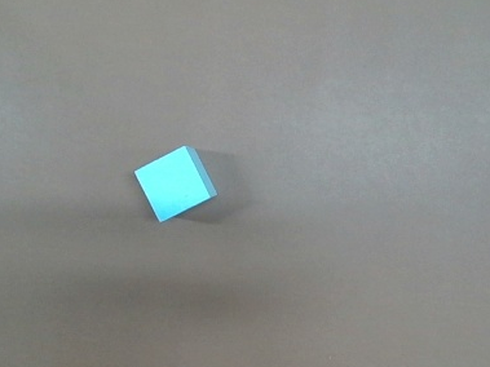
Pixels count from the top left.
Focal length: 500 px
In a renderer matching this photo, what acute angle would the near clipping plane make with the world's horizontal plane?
5 degrees.
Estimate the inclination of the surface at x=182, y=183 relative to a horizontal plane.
1 degree.
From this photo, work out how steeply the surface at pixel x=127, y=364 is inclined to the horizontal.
0 degrees.
